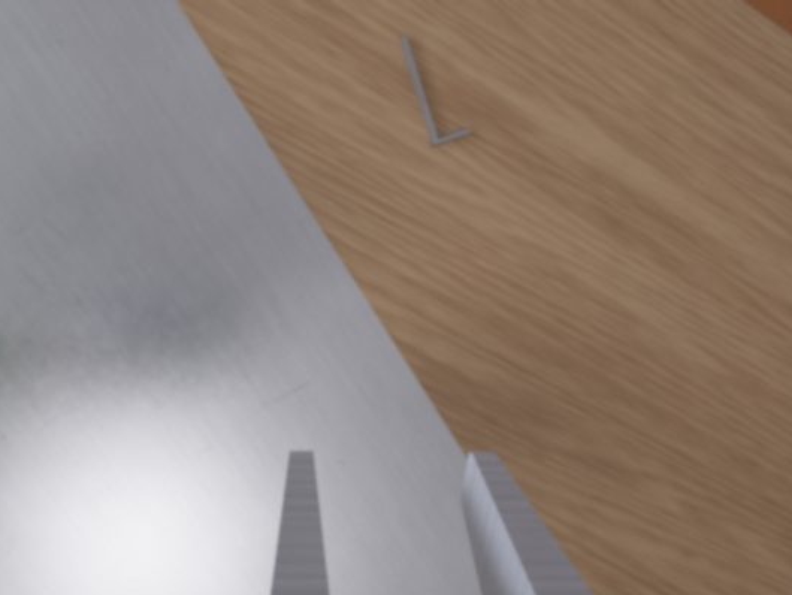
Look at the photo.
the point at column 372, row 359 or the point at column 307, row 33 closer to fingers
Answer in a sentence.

Of the point at column 372, row 359 and the point at column 307, row 33, the one with less distance to the fingertips is the point at column 372, row 359.

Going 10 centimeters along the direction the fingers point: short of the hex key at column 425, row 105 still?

Yes.

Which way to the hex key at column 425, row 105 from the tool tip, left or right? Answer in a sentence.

With the gripper as reference, the hex key at column 425, row 105 sits to the right.

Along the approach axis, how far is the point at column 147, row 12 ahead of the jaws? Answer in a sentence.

Along where the gripper points, the separation between its tips and the point at column 147, row 12 is 21 centimeters.

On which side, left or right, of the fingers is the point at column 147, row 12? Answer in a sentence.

In the photo, the point at column 147, row 12 is found to the left of the gripper.

